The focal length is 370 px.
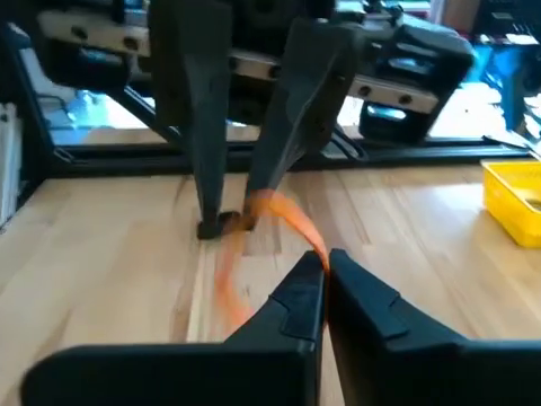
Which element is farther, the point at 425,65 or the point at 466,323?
the point at 466,323

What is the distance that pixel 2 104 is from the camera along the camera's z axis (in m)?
0.461

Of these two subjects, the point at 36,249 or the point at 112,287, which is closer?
the point at 112,287

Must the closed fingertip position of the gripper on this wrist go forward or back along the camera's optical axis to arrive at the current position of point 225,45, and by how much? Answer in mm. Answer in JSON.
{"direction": "forward", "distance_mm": 21}

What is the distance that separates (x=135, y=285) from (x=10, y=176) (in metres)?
0.237

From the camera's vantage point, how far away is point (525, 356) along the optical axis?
0.107ft

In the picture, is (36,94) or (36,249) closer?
(36,249)

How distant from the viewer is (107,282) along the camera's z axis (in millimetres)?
361

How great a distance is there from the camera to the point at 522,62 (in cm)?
235.3

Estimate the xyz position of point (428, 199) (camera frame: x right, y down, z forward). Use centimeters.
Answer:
(21.3, -0.5, 47.9)

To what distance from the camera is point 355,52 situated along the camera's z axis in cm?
13.8

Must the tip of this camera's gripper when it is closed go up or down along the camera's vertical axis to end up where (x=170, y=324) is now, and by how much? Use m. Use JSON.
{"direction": "down", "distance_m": 0.085}

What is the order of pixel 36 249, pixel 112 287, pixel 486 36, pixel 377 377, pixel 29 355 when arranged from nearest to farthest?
pixel 377 377
pixel 29 355
pixel 112 287
pixel 36 249
pixel 486 36

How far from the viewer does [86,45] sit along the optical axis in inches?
6.50

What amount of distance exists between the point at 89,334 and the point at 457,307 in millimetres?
322

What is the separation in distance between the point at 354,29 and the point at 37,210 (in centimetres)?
46.6

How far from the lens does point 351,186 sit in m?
0.508

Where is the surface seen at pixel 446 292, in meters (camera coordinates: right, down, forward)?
(0.170, 0.086, 0.341)

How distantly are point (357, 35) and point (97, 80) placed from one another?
0.392 ft

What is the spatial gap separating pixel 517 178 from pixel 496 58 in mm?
2845

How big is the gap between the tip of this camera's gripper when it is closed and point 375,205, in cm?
38.0

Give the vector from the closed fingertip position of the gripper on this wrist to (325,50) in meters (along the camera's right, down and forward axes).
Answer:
(0.003, -0.075, 0.025)

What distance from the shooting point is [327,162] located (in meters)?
0.545

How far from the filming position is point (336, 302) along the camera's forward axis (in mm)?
84

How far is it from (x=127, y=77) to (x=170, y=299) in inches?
8.76

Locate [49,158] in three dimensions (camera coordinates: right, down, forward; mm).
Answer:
(-300, -61, 512)

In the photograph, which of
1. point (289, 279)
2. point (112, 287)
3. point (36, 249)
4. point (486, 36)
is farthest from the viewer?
point (486, 36)
